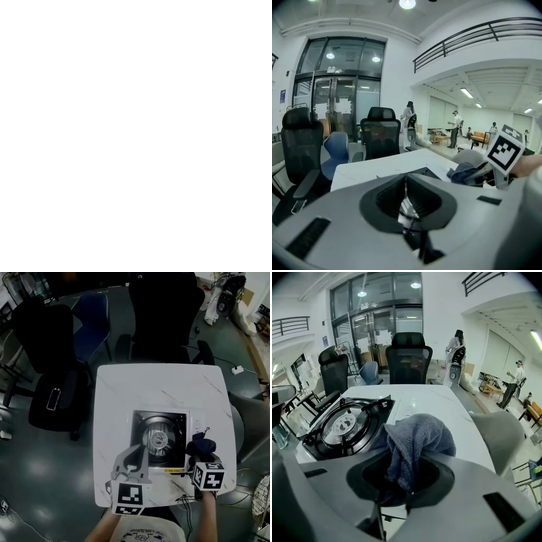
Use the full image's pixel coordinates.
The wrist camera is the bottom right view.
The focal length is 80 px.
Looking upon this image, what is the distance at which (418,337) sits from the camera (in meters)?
0.680

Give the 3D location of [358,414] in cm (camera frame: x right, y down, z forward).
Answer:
(-12.5, 1.9, 18.6)

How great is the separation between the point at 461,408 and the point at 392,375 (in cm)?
81.9

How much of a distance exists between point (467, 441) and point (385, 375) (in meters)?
3.351

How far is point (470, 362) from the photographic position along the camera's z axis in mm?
2223

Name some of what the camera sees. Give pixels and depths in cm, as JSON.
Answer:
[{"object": "cloth", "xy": [415, 435], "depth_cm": 8.3}, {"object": "stove", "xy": [344, 425], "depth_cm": 16.7}]

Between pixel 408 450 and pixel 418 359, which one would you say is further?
pixel 418 359

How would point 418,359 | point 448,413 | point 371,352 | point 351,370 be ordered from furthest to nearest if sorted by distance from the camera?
point 351,370 > point 371,352 > point 418,359 > point 448,413

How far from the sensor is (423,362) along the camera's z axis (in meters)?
0.822

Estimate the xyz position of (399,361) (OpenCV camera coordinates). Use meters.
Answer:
(-0.083, -0.511, 0.832)

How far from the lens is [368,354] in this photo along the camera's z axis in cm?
256.7

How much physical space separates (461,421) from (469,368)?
3.284m

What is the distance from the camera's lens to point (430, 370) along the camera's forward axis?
2384 millimetres

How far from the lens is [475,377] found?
8.320ft

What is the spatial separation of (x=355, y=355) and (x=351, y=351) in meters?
0.217

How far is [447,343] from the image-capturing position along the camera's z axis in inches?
78.41

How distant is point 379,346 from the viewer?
2.414 metres

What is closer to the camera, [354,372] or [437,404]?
[437,404]
